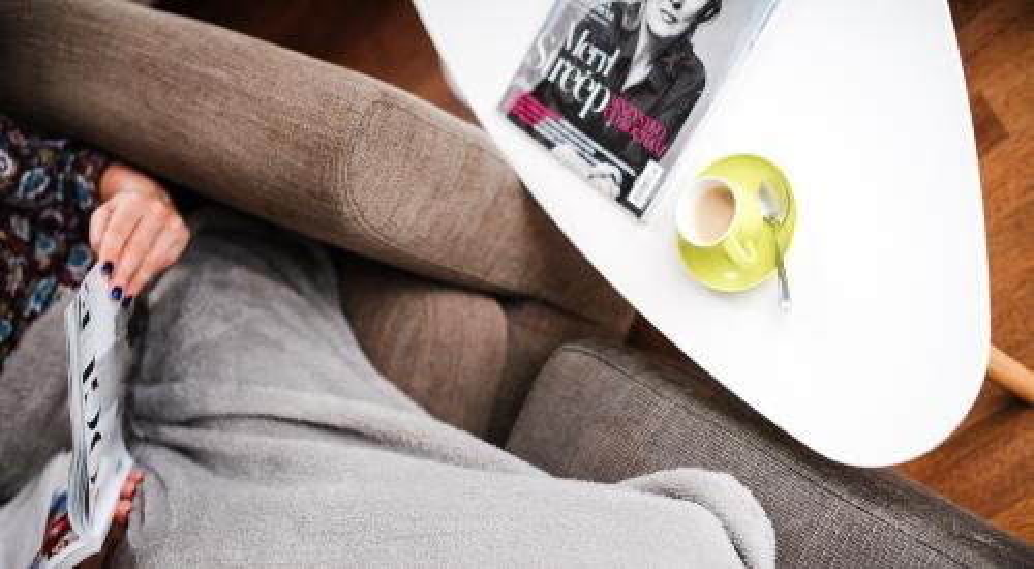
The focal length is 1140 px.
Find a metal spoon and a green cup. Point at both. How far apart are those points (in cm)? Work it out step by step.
Metal spoon: pixel (776, 220), depth ≈ 116.8 cm
Green cup: pixel (720, 220), depth ≈ 117.4 cm
Offset in the image plane ≈ 5.6 cm
Depth offset = 117.4 − 116.8 = 0.6 cm
Straight-line distance = √(offset in the image plane² + depth offset²) = √(5.6² + 0.6²) = 5.6 cm
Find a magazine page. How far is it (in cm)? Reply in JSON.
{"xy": [96, 404], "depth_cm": 115.0}
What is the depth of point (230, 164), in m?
1.313
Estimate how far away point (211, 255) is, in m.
1.484
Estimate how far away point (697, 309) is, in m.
1.232
